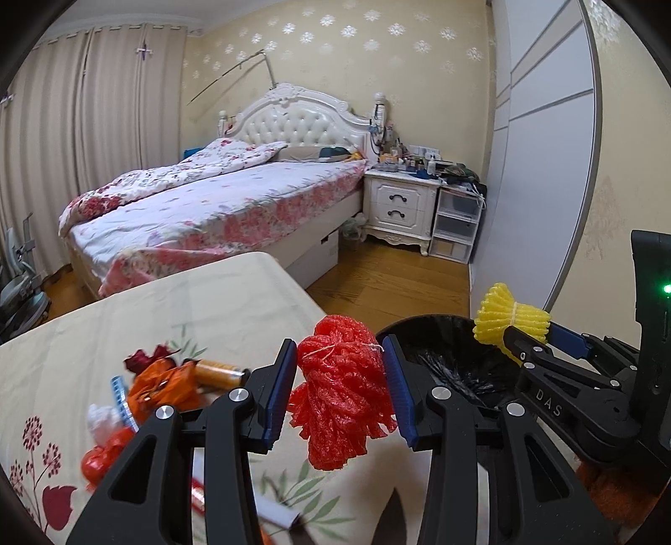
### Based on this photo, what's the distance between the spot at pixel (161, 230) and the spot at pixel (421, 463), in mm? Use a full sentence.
The distance from the spot at pixel (161, 230) to the spot at pixel (421, 463) is 734mm.

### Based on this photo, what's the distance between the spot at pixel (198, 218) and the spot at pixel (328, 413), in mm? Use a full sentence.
The distance from the spot at pixel (198, 218) to the spot at pixel (328, 413) is 737mm.

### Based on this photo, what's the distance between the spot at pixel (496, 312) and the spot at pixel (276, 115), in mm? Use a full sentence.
The distance from the spot at pixel (496, 312) to the spot at pixel (276, 115) is 2552mm.

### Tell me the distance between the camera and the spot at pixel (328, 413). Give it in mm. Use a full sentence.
The estimated depth of the spot at pixel (328, 413) from the camera is 98mm.

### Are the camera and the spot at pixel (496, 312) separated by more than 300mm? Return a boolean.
False

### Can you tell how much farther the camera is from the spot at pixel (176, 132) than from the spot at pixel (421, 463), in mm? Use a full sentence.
The camera's distance to the spot at pixel (176, 132) is greater than its distance to the spot at pixel (421, 463) by 2096mm.

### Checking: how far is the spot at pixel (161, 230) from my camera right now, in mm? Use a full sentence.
The spot at pixel (161, 230) is at a depth of 563mm.

